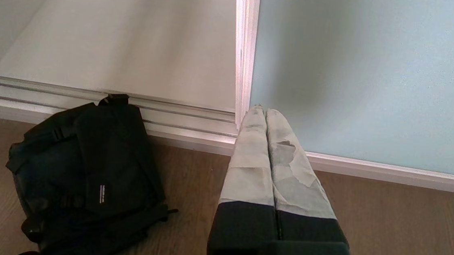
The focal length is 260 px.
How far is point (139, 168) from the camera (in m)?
0.602
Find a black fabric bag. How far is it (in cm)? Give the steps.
Location: (88, 173)
Edges: (22, 207), (154, 158)
Size in the image = sqrt((154 - 22)^2 + (207 - 158)^2) = 141 px
True size ≈ 30.5 cm
Distance from the camera = focal length * true size / size in the image = 260 * 30.5 / 141 = 56.2 cm
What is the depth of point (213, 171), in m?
0.674
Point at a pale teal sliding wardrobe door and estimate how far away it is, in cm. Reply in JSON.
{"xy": [376, 71], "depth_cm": 37.4}
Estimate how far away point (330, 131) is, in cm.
51.7
